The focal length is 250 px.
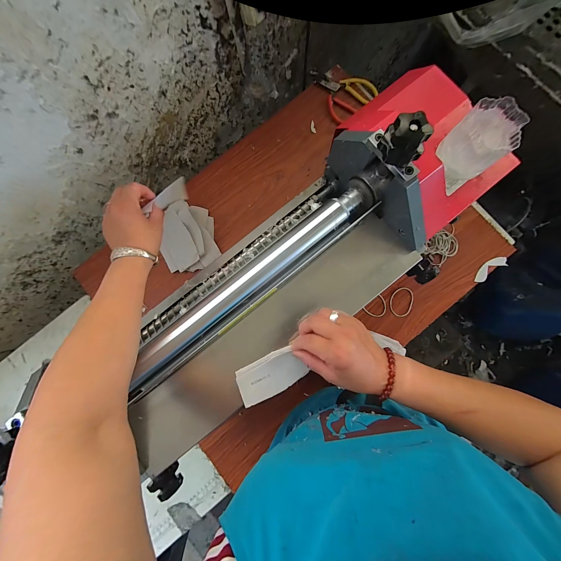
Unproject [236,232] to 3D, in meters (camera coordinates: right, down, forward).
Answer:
(-0.102, -0.112, 0.575)

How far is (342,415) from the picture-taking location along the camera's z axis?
311 millimetres

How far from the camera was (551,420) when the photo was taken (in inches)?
9.98

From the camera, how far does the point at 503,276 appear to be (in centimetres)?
91.2

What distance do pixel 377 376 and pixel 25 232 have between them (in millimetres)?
727

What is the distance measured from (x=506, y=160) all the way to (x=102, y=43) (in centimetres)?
64.3

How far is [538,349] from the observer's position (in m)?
1.24

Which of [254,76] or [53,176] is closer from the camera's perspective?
[53,176]

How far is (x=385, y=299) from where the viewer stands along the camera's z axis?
54.7cm

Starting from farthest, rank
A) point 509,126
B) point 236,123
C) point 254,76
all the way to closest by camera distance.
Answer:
1. point 236,123
2. point 254,76
3. point 509,126

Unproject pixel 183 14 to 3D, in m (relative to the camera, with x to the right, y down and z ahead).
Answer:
(-0.163, -0.449, 0.415)

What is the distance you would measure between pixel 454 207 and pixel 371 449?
353 millimetres

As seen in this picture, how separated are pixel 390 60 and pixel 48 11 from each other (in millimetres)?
1214

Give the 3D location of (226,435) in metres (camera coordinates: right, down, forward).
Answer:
(-0.118, 0.335, 0.533)

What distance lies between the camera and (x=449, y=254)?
21.57 inches

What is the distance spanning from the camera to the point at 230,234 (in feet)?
1.89

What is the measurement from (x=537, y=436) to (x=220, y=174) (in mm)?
670

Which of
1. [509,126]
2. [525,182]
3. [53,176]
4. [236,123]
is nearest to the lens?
[509,126]

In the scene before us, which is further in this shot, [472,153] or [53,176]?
[53,176]

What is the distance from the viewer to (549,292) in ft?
2.63

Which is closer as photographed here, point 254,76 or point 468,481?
point 468,481

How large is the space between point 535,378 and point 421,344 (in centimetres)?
46.7

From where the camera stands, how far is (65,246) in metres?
0.61
